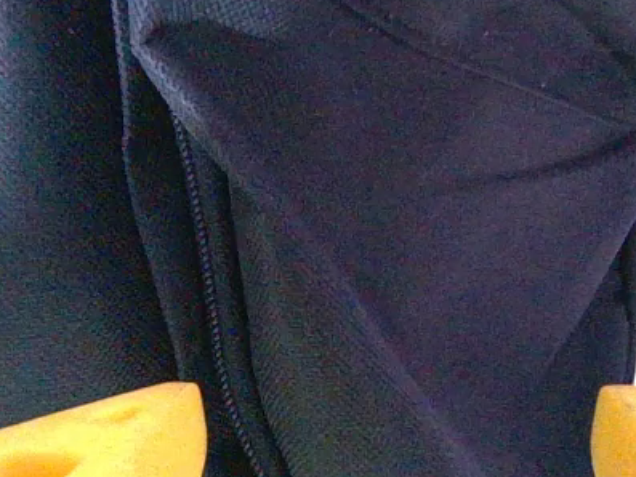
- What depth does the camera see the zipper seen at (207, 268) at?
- 12.1 cm
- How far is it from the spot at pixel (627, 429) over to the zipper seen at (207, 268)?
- 7.6 cm
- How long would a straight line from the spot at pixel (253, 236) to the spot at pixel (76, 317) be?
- 3.8 cm
